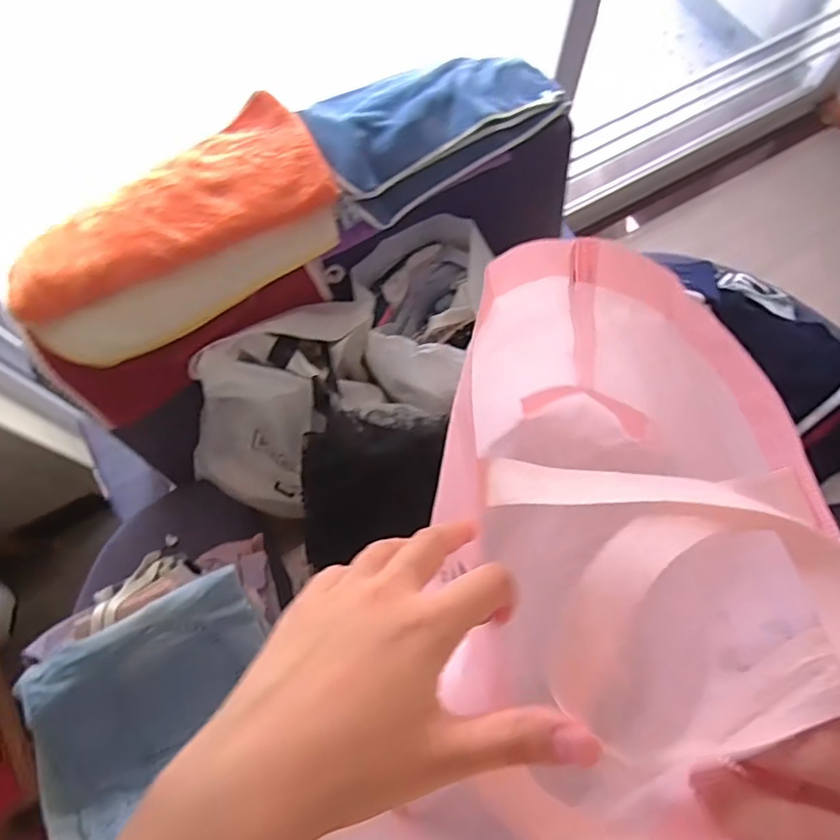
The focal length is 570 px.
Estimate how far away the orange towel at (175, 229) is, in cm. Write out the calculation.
Endpoints: (35, 343), (323, 155)
Real span ≈ 40.8 cm
Span in the image = √((323 - 35)² + (343 - 155)²) = 344 px
Distance = focal length × real span / span in the image = 570 × 40.8 / 344 = 67.6 cm
